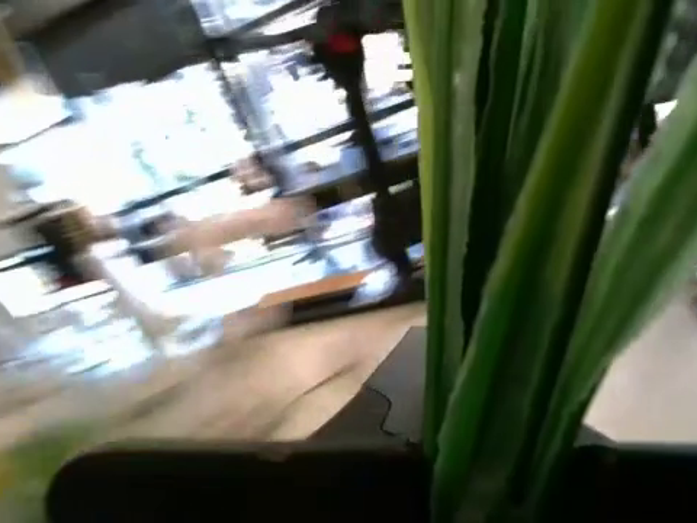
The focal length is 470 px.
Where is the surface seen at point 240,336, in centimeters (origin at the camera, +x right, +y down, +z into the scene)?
(-20.2, 14.2, 91.0)

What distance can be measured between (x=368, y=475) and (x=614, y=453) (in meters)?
0.019

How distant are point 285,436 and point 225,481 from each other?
57.6cm

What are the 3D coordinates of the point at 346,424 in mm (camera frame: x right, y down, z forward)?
(0, 21, 61)

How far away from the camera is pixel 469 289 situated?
0.215 ft

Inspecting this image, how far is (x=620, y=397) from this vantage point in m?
0.421

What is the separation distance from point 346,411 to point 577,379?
0.031 metres

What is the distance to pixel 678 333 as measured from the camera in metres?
0.461

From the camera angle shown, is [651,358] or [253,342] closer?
[651,358]

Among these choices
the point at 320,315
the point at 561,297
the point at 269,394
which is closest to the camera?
the point at 561,297

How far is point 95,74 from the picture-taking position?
2.913 metres

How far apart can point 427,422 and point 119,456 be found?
3.8 cm

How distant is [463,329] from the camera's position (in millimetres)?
67

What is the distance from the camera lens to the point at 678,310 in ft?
1.605

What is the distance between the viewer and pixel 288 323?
0.863 meters

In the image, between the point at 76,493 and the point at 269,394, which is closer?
the point at 76,493

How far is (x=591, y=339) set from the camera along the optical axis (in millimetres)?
58

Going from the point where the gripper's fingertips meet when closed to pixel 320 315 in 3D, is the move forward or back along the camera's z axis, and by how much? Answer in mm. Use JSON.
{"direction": "forward", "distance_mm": 714}

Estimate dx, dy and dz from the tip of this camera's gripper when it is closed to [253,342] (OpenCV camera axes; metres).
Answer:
(-0.189, 0.125, 0.757)

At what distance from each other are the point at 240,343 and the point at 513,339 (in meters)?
0.862

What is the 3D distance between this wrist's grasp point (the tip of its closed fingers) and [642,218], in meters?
0.061

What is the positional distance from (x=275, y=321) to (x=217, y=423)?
24.4 centimetres

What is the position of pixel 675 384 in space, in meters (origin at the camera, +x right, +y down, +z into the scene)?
(0.304, 0.114, 0.407)

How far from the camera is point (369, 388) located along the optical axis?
0.072 m

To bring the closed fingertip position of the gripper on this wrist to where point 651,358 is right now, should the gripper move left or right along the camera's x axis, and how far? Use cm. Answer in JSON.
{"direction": "right", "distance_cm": 28.7}

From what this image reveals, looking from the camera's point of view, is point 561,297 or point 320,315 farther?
point 320,315

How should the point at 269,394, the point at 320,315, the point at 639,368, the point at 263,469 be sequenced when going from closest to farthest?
the point at 263,469
the point at 639,368
the point at 269,394
the point at 320,315
